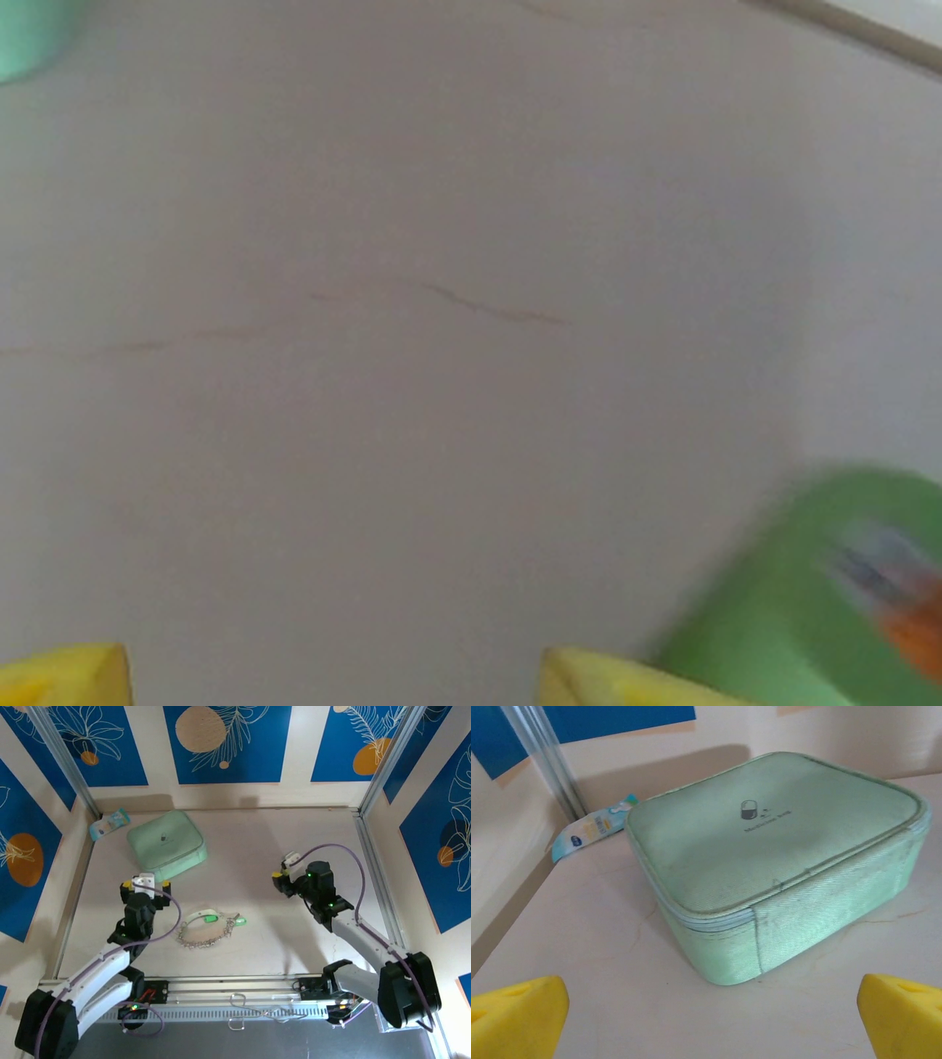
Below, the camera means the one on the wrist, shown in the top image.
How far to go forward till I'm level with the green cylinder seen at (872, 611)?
I'd say 5.9 centimetres.
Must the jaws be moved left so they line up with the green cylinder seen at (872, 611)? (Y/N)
N
